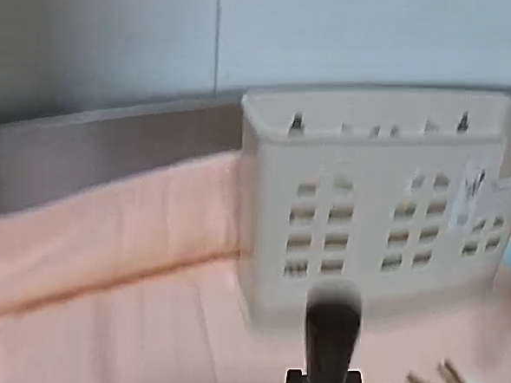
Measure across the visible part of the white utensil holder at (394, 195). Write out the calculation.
Physical size ~ 14.7 cm
Opposite edges: (381, 89), (386, 312)
Apparent size = sqrt((386 - 381)**2 + (312 - 89)**2) = 223 px
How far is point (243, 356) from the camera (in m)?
0.324
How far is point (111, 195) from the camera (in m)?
0.348
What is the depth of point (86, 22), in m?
0.309
